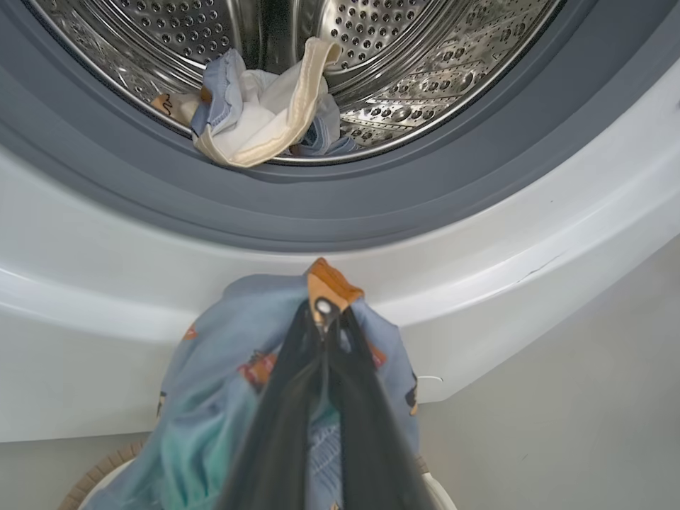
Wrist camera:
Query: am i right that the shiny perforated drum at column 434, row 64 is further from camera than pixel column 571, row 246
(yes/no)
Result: Yes.
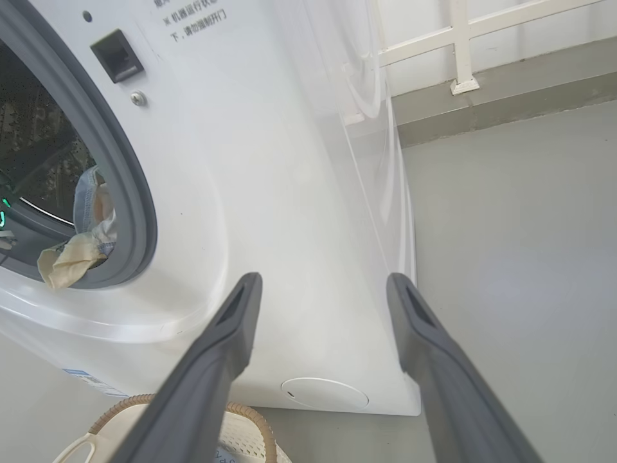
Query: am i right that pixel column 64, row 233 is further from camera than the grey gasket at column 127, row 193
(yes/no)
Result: Yes.
